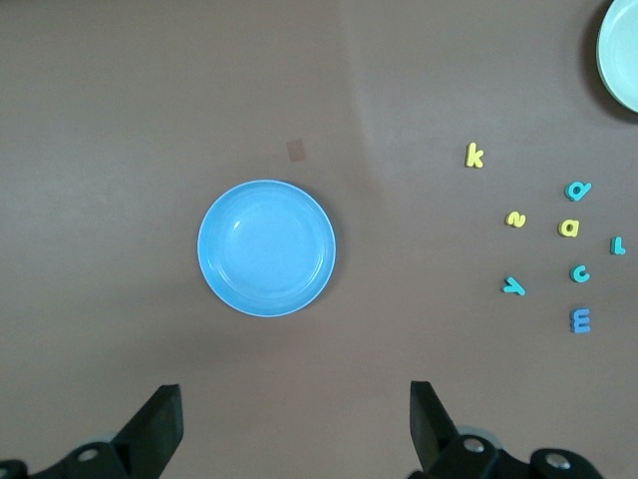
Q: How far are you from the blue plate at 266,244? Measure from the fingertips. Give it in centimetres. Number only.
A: 41.7
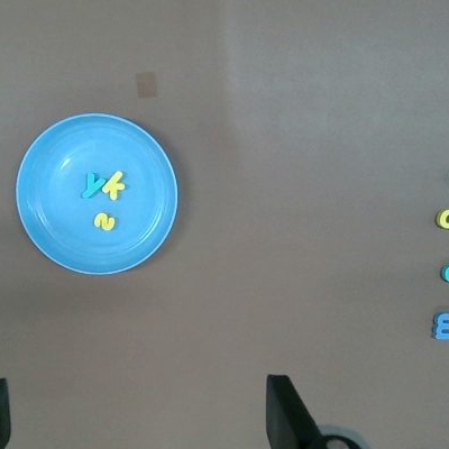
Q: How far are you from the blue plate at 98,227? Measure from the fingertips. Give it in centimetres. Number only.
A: 40.2
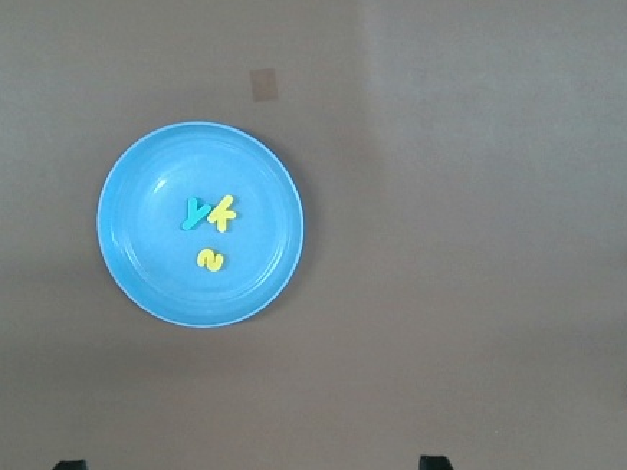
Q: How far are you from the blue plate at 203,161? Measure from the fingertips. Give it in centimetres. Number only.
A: 41.3
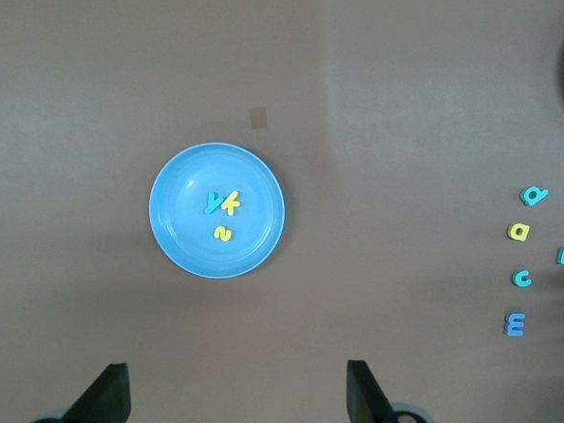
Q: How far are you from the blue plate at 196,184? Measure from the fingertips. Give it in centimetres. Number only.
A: 41.2
